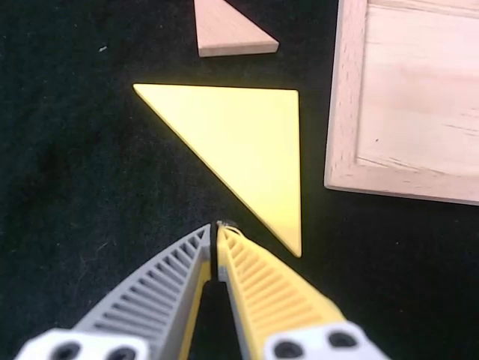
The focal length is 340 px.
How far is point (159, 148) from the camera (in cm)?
14.1
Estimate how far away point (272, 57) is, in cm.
14.6
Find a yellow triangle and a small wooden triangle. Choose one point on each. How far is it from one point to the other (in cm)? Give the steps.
Yellow triangle: pixel (239, 150), depth ≈ 14.1 cm
Small wooden triangle: pixel (228, 34), depth ≈ 14.8 cm
Offset across the image ≈ 5.1 cm
Depth offset = 14.8 − 14.1 = 0.7 cm
Distance = √(offset across the image² + depth offset²) = √(5.1² + 0.7²) = 5.1 cm
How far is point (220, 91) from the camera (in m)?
0.144
